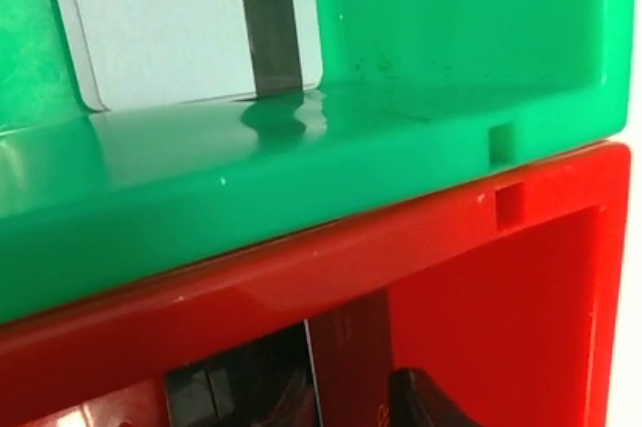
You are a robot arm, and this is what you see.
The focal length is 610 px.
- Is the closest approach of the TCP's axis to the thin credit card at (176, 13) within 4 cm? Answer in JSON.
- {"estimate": false}
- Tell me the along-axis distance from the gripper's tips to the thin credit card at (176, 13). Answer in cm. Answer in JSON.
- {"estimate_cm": 4.5}
